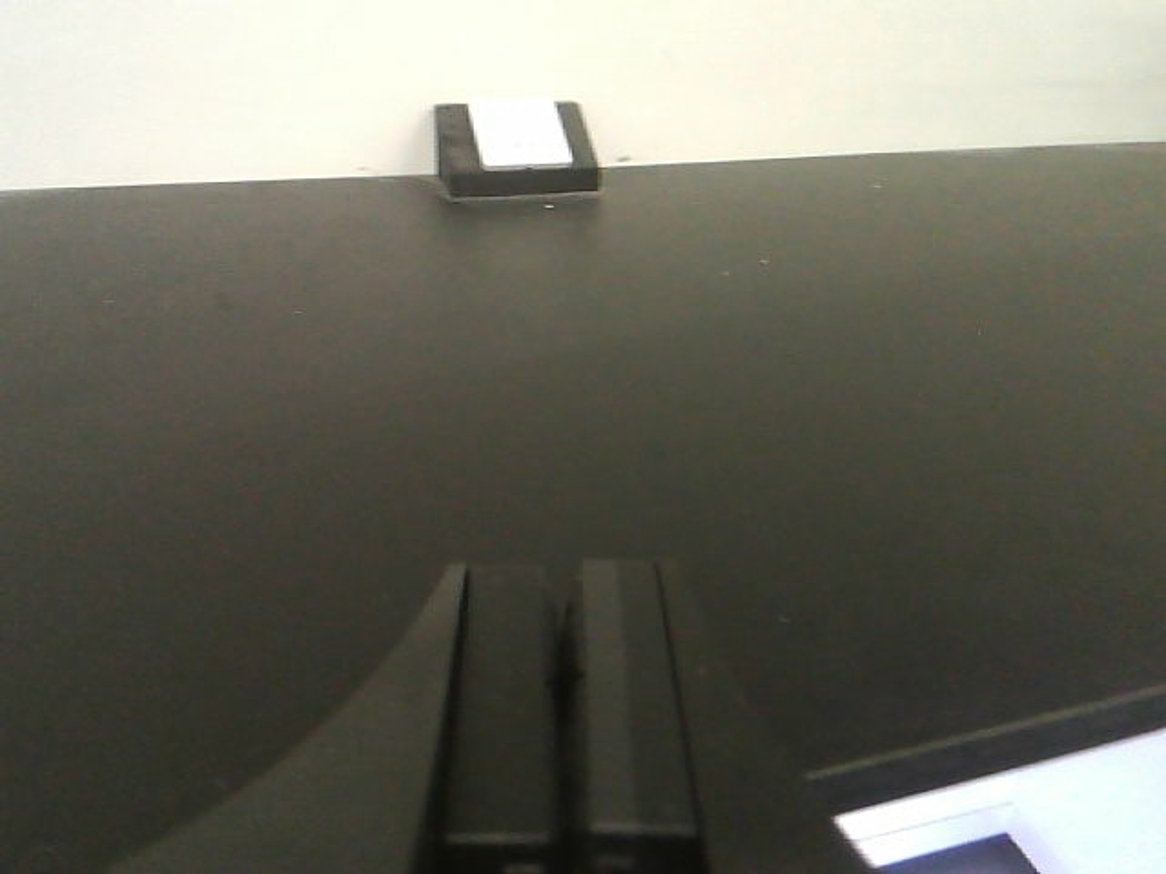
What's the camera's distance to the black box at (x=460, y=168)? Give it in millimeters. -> 834 mm
